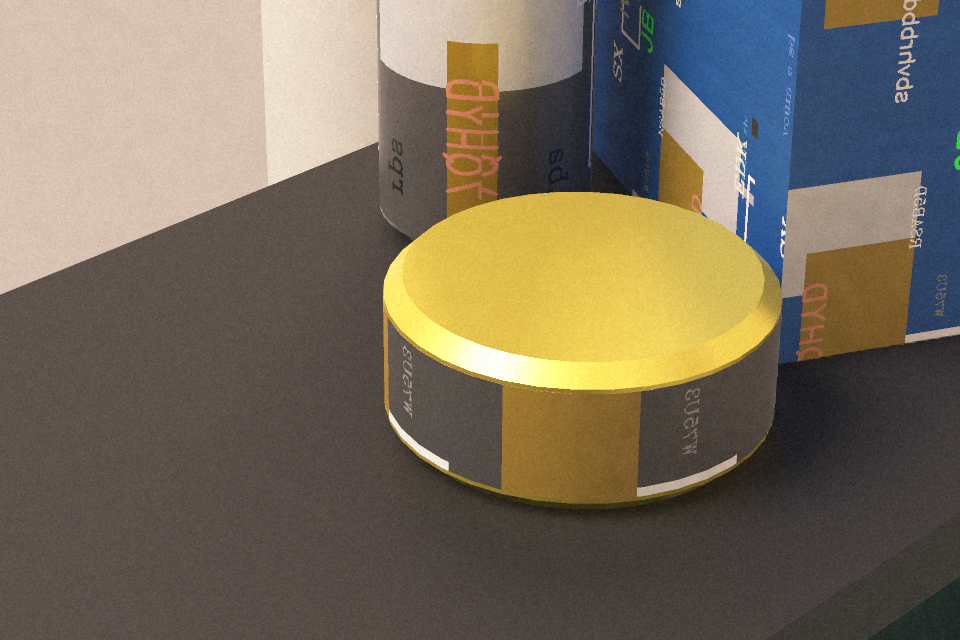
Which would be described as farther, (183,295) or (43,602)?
(183,295)

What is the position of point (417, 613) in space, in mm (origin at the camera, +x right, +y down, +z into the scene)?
(-12, 57, 491)

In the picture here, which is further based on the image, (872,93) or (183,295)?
(183,295)

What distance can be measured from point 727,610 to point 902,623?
1.340 ft

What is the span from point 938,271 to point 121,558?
0.20 metres

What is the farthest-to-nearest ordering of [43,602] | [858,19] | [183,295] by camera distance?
[183,295] → [858,19] → [43,602]

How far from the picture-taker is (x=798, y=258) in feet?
1.85

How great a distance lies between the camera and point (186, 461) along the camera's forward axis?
0.54 metres

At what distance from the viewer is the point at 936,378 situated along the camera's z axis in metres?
0.57

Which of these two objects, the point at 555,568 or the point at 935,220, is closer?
the point at 555,568

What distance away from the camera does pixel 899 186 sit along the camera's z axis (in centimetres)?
56.2

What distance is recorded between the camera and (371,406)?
22.01 inches

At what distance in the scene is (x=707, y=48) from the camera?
58.6cm

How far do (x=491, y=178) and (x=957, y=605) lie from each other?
0.33 meters

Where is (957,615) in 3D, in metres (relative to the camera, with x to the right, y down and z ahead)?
(0.163, 0.101, 0.865)

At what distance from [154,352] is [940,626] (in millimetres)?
387

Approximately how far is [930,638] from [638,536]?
39.0 centimetres

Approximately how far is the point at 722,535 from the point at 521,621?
51mm

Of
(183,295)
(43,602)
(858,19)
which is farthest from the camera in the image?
(183,295)

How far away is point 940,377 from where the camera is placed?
571 millimetres

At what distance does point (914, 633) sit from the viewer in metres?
0.88

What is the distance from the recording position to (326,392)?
564 millimetres

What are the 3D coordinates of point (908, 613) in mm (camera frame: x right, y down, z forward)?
(149, 102, 882)
